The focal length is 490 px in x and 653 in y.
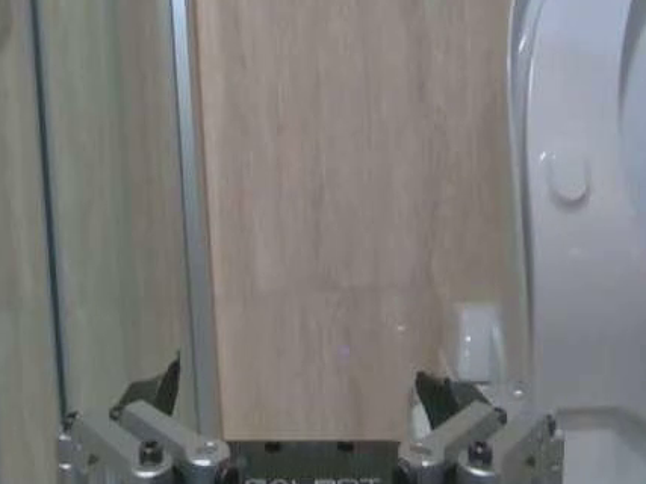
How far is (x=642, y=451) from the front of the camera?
479mm

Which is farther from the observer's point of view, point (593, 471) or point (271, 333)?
point (271, 333)

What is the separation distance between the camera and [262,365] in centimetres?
84.2

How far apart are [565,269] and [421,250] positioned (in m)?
0.37

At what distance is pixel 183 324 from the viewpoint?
78.8cm

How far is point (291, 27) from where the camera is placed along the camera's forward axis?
0.83 meters

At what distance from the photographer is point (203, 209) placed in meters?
0.82

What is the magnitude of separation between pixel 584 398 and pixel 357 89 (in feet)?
1.64

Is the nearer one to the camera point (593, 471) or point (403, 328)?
point (593, 471)

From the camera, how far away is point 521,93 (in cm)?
49.3

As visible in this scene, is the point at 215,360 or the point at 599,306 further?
the point at 215,360

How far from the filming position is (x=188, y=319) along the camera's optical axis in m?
0.80

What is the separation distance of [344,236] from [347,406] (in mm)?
212

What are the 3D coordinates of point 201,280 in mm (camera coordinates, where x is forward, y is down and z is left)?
(820, 50, 207)

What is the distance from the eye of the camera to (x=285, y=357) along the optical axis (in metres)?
0.84

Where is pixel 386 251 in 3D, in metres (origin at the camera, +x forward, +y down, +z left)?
(0.819, 0.013, -0.101)

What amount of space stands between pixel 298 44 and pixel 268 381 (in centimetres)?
43.5

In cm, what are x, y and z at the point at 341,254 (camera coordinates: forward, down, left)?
(82.7, 1.7, -2.8)

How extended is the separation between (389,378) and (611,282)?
16.99 inches

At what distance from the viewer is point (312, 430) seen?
0.83 meters

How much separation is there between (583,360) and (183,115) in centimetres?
61.5
